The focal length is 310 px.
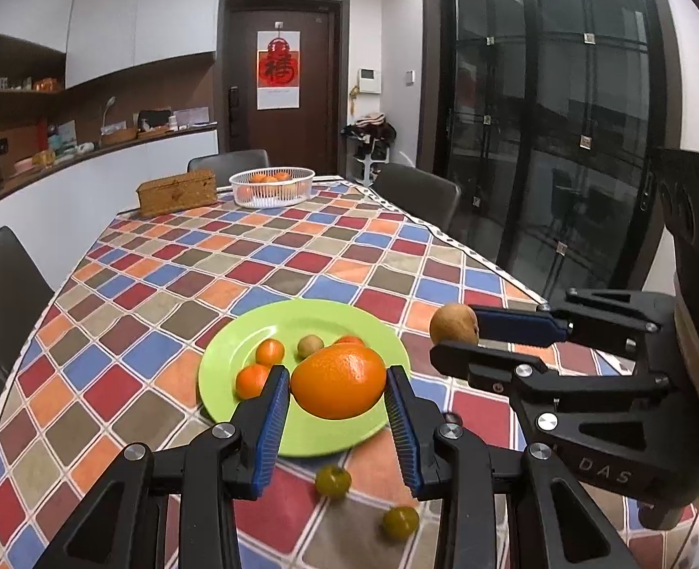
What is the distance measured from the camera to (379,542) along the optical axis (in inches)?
6.51

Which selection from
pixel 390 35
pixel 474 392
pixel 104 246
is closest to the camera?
pixel 474 392

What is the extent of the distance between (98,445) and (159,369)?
4.77 inches

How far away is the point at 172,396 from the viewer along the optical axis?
26.8cm

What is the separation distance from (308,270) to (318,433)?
311 mm

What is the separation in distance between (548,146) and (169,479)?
5.148 feet

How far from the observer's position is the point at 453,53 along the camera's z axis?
144.6 centimetres

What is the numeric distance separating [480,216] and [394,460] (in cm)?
172.0

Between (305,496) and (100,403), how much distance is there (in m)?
0.250

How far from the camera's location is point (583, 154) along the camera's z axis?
0.930m

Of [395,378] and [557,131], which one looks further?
[557,131]

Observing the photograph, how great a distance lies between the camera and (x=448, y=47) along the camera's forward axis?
4.718ft

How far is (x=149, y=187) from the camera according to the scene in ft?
2.443

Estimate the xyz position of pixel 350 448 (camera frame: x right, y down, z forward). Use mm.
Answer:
(2, 141, 240)

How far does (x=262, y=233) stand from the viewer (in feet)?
2.120

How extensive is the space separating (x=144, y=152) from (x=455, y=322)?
1996mm

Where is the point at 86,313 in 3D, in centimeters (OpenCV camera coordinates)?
(-44.0, 4.4, 37.2)

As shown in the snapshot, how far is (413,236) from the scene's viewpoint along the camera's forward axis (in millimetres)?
666

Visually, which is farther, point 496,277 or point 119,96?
point 119,96

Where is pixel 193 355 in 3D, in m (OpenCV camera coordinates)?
(-0.184, 0.083, 0.323)

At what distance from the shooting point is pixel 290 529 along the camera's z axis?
17.2cm

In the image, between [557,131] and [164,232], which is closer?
[164,232]

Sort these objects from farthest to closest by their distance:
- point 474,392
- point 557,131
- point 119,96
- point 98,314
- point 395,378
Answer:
point 119,96, point 557,131, point 98,314, point 474,392, point 395,378
